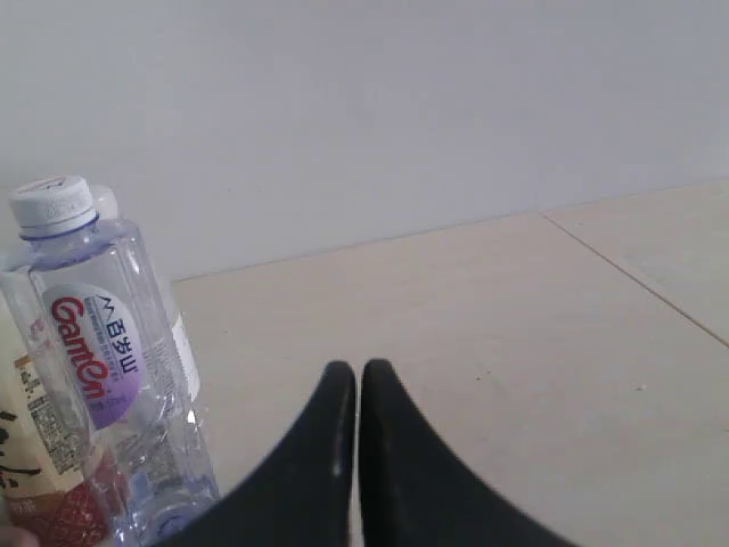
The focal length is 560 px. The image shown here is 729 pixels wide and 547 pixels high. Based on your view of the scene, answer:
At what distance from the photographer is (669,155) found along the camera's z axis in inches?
28.68

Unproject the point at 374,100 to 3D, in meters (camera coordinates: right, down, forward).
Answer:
(0.012, -0.165, 0.624)

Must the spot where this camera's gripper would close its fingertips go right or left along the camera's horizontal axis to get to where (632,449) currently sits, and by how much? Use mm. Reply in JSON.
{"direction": "right", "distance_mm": 175}

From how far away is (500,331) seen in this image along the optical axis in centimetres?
50.0

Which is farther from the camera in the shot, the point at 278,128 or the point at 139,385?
the point at 278,128

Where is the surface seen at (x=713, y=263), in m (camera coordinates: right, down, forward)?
(0.351, 0.014, 0.567)

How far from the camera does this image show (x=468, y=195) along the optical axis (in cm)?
70.2

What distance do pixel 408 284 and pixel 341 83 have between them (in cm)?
22.9

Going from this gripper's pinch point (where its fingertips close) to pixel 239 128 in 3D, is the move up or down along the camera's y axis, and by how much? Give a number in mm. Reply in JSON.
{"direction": "up", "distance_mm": 164}

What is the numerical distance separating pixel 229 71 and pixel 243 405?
33.9cm

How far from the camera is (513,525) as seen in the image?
0.064 metres

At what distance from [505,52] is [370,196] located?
220 millimetres

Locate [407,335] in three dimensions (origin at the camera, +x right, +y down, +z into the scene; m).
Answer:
(0.040, 0.078, 0.509)

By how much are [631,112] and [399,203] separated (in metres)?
0.303

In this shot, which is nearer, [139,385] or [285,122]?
[139,385]

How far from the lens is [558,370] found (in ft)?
1.452

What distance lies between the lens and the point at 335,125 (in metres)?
0.630

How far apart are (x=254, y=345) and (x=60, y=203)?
0.295m

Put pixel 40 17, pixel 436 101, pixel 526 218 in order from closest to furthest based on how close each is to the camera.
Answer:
pixel 40 17 < pixel 436 101 < pixel 526 218

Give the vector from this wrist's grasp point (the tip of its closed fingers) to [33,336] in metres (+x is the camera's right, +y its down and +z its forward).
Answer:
(-0.167, 0.013, 0.169)

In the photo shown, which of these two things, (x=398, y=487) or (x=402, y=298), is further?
(x=402, y=298)

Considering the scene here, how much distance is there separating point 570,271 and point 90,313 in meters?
0.470

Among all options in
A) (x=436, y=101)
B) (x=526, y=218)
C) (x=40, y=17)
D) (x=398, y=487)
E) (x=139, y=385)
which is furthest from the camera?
(x=526, y=218)

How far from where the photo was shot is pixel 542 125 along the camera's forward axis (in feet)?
2.221

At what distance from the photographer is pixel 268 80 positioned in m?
0.594

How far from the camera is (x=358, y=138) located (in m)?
0.641

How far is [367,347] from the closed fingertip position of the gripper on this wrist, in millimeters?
383
